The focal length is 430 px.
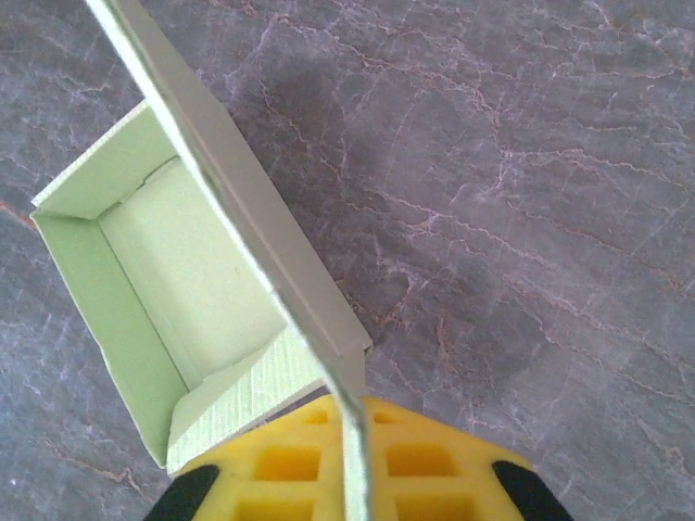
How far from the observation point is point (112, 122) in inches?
9.88

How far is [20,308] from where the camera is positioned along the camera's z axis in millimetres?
260

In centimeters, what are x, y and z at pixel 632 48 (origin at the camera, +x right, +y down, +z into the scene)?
(12.6, -9.4, 18.9)

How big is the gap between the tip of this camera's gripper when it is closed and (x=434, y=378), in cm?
11.7

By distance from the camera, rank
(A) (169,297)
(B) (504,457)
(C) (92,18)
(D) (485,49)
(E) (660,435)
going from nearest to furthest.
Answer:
(B) (504,457) < (E) (660,435) < (D) (485,49) < (A) (169,297) < (C) (92,18)

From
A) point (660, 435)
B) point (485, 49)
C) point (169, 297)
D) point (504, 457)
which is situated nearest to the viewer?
point (504, 457)

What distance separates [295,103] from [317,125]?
1.8 cm

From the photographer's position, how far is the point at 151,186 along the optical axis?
23.7 cm

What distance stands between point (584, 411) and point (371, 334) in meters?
0.100

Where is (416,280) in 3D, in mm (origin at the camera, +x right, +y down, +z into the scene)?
(31, 11, 205)

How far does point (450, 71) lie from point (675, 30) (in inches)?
3.82

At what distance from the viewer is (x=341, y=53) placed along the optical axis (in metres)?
0.220

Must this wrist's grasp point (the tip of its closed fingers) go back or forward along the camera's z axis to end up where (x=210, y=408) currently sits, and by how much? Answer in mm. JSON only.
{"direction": "forward", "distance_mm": 99}

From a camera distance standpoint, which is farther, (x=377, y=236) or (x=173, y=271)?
(x=173, y=271)

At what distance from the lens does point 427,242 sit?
20.5 centimetres

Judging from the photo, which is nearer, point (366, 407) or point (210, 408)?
point (366, 407)

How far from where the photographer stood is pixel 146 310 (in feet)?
0.769

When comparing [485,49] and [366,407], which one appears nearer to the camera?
[366,407]

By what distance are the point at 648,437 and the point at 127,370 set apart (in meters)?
0.238

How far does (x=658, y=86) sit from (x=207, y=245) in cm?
22.8

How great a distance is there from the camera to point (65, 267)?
21.0 cm

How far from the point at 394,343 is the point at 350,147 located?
10.1 centimetres

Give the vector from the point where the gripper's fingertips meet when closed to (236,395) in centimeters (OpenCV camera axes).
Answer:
(-5.2, 2.6, 9.4)

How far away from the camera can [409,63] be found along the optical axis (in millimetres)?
211

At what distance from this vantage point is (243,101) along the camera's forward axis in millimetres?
232

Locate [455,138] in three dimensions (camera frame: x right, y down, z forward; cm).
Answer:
(5.0, -5.7, 20.5)

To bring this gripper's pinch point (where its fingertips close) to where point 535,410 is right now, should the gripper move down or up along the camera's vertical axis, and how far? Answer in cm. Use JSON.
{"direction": "down", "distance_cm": 3.4}
